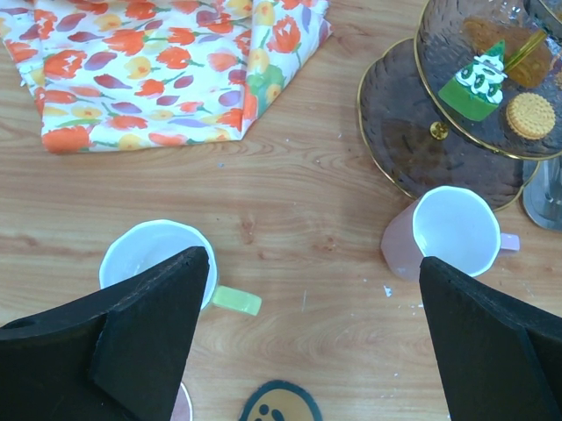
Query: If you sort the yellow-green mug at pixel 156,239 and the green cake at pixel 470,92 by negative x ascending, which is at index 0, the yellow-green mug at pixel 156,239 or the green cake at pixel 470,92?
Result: the green cake
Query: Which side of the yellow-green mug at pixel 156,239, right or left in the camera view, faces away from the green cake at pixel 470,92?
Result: left
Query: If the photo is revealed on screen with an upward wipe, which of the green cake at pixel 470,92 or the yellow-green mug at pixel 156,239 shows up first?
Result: the yellow-green mug
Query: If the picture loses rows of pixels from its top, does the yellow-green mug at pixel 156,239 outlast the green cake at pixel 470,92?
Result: yes
